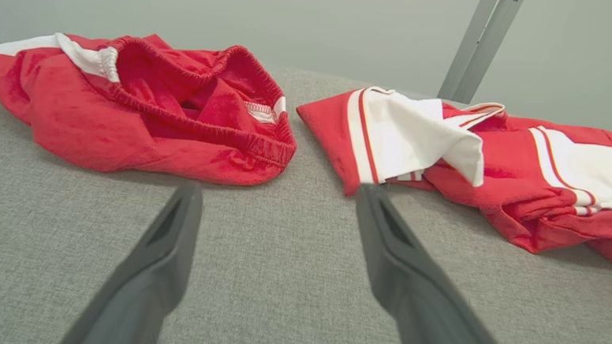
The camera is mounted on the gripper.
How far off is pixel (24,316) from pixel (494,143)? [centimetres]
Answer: About 36.3 cm
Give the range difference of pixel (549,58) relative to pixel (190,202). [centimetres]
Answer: About 70.0 cm
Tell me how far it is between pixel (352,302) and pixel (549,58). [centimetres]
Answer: About 78.4 cm
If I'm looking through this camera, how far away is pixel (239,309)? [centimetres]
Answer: About 20.2 cm
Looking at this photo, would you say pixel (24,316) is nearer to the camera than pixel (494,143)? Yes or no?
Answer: Yes
